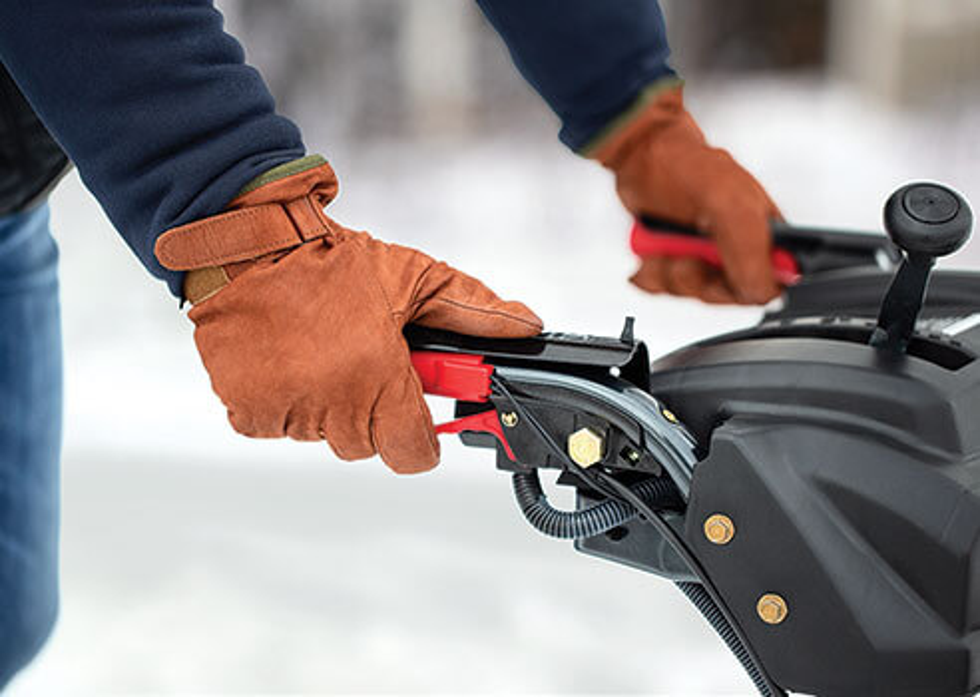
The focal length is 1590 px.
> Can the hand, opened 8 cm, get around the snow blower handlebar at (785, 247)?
Yes
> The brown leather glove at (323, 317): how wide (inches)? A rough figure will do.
5
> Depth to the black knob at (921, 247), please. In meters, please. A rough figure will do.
0.83
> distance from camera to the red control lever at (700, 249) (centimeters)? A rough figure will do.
120
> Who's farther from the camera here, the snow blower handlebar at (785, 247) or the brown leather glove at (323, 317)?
snow blower handlebar
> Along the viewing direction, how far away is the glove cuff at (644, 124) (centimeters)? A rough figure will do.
118
